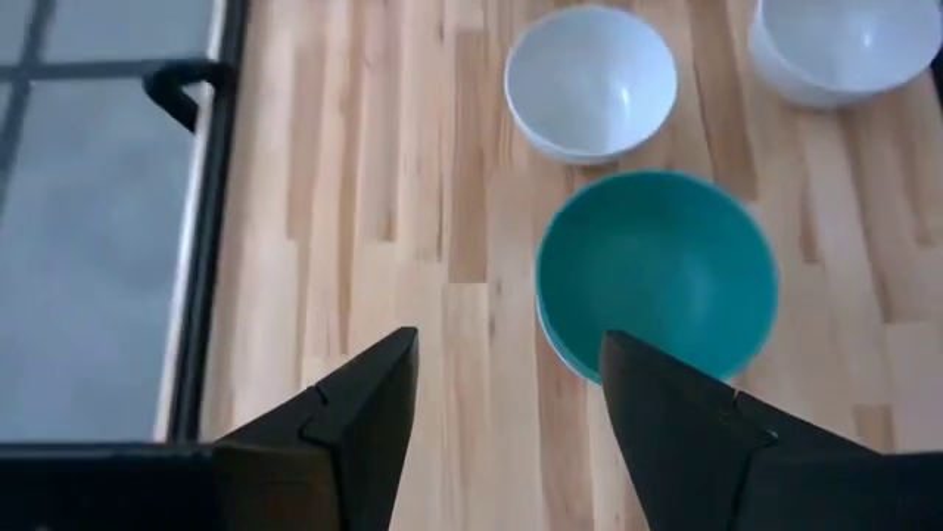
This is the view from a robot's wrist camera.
**Question:** Is the teal bowl at [656, 264] closest to the left or right edge of the photo?
**Answer:** Right.

**Question:** For the slowest grab of the teal bowl at [656, 264], should the gripper parked at the right or left edge of the picture be used?
**Answer:** Left.

